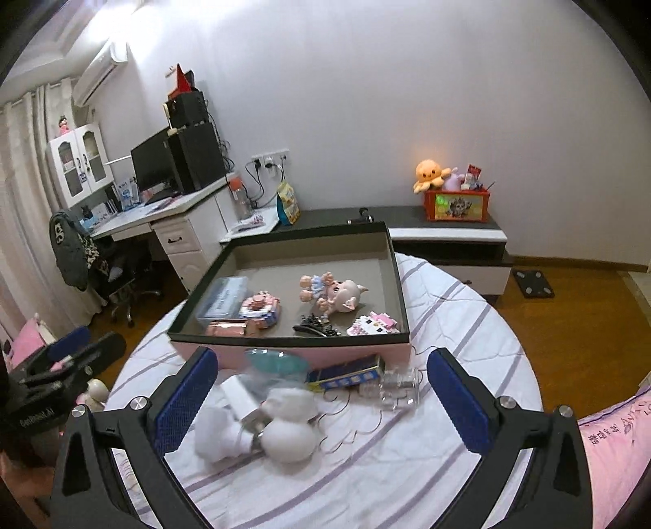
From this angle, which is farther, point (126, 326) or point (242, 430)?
point (126, 326)

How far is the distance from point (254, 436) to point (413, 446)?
0.14 meters

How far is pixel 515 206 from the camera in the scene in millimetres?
1117

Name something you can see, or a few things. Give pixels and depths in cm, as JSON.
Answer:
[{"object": "small doll", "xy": [332, 299], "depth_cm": 30.4}, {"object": "teal disc", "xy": [277, 362], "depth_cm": 22.8}, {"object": "blue carton", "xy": [346, 377], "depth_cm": 22.1}, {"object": "shallow pink box", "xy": [309, 351], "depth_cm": 23.3}, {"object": "red toy crate", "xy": [458, 205], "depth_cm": 104.3}, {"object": "pink-and-white block toy", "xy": [372, 324], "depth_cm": 25.9}]

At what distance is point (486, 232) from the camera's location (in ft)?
3.19

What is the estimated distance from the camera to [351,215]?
1321 millimetres

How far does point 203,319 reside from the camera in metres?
0.32

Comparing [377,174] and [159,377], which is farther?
[377,174]

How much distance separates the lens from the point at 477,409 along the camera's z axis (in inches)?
2.45

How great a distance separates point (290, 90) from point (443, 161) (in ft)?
2.96

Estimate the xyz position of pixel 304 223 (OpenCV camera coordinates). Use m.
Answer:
(-0.090, -0.305, 1.346)

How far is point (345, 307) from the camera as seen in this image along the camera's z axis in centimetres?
29.5

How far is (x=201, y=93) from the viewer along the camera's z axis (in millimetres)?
1032

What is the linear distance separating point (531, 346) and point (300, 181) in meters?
1.53

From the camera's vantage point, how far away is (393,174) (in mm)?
1241

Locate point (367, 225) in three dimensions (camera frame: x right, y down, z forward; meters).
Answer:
(0.076, -0.086, 0.395)

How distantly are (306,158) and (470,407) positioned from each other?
143.0 cm

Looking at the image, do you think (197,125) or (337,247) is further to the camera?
(197,125)
